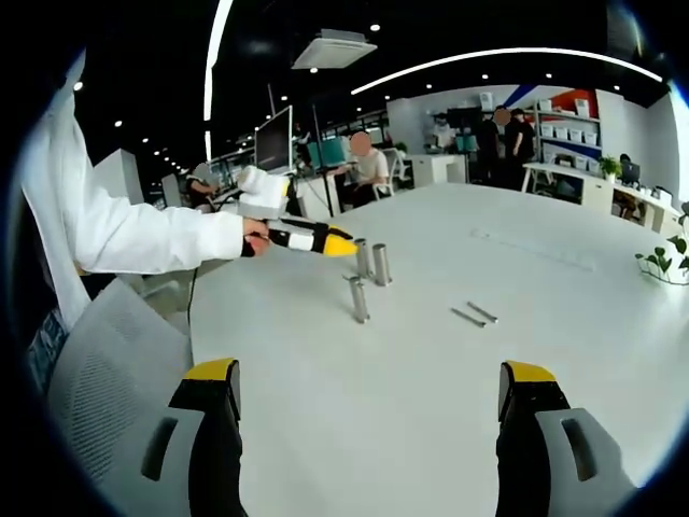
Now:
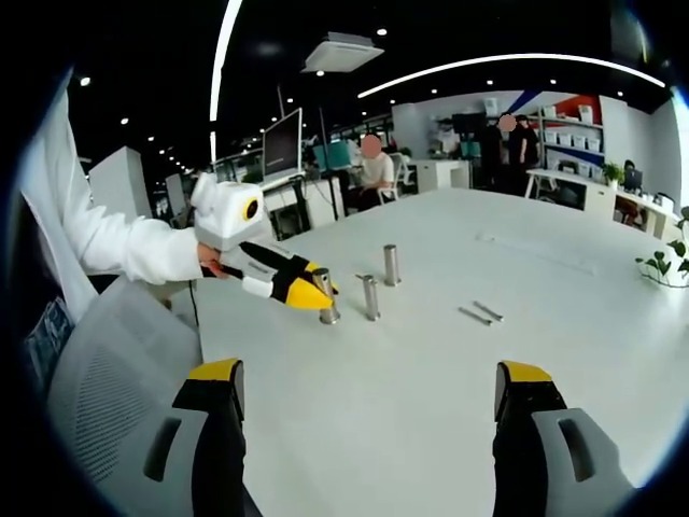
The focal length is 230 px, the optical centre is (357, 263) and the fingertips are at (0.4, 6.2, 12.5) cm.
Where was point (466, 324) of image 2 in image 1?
[459, 326]
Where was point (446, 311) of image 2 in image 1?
[438, 312]
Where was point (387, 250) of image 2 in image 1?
[376, 249]
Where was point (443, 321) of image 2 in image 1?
[434, 322]
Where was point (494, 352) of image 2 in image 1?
[488, 355]
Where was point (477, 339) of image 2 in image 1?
[471, 341]
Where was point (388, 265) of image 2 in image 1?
[377, 265]
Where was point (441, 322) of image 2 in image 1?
[433, 323]
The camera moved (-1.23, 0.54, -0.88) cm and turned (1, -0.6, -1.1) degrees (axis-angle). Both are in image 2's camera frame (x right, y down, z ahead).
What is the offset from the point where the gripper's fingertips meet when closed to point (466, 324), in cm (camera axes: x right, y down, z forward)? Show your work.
Same point in image 1: (459, 326)
Lens distortion: too large to triangulate
Depth ~ 25.4 cm
Right of the camera ~ 13.5 cm
Down from the camera ~ 7.5 cm
From the fingertips = (right, down, depth) - fingertips = (13.5, 7.5, 25.4) - (0.4, 6.2, 12.5) = (13.1, 1.3, 12.9) cm
Would closing now pinch that exact spot? no
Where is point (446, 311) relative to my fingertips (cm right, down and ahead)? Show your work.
Same point in image 1: (438, 312)
Lens distortion: small
Corrected for the turn = (438, 312) rotated by (-1, 0.6, 1.1) degrees = (440, 318)
Parallax in y = 318 - 311 = 7 px, too small to triangulate
Depth ~ 28.4 cm
Right of the camera ~ 11.8 cm
Down from the camera ~ 6.4 cm
From the fingertips = (right, down, depth) - fingertips = (11.8, 6.4, 28.4) - (0.4, 6.2, 12.5) = (11.4, 0.2, 15.9) cm
Would closing now pinch that exact spot? no
